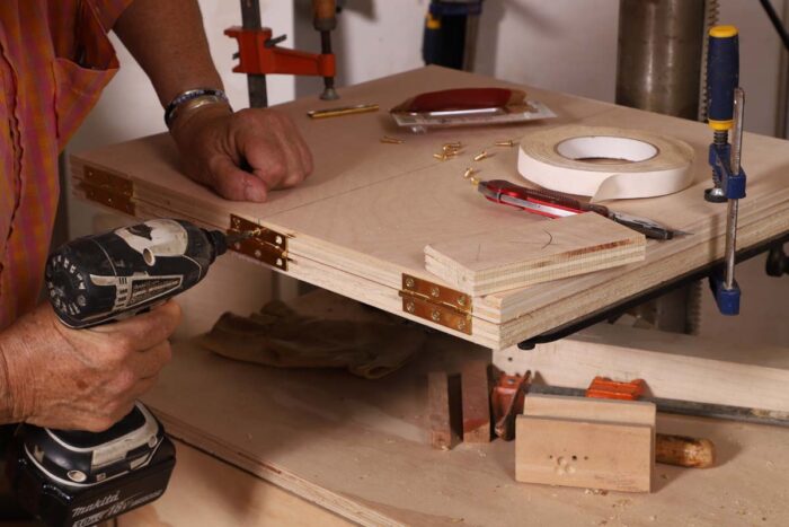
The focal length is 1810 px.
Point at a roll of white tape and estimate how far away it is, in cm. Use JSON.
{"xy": [605, 161], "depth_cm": 149.6}
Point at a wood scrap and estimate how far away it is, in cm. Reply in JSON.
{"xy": [533, 254], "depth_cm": 129.4}
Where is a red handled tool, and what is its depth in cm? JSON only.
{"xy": [564, 207], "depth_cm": 141.1}
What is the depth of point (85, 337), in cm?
137.9
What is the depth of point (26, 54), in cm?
146.9
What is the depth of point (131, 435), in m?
1.45
